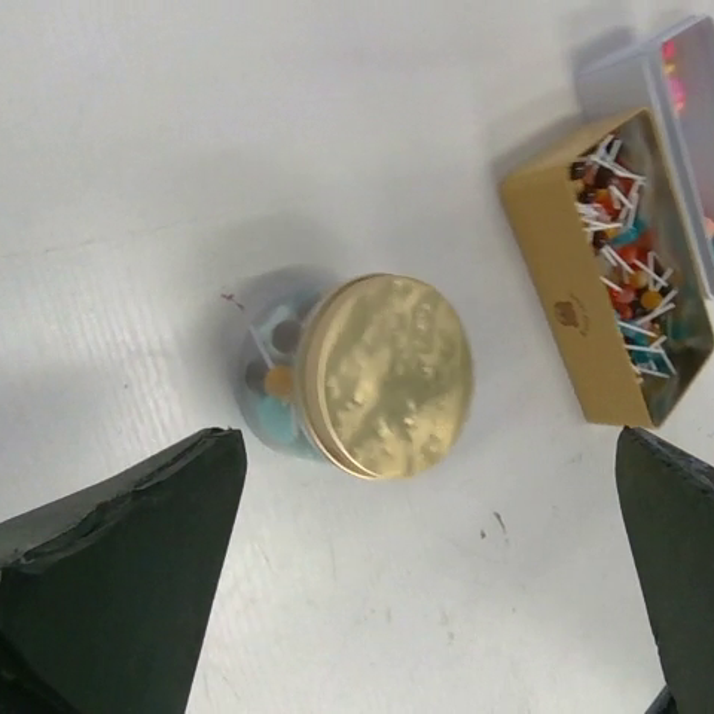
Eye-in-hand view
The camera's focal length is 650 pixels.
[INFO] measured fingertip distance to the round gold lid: 10.3 centimetres.
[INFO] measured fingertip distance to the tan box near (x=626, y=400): 30.0 centimetres.
